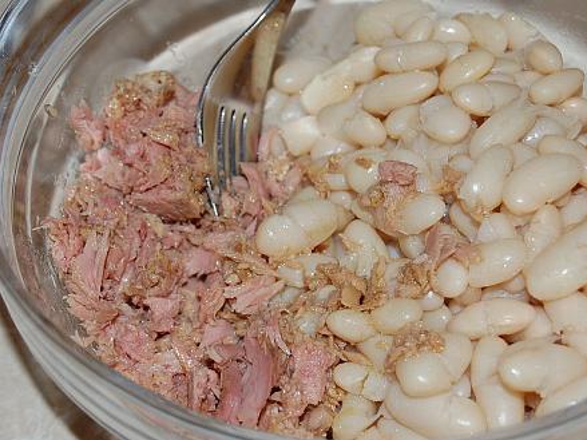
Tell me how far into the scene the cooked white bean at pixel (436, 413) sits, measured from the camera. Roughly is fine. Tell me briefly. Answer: Close to 11 in.
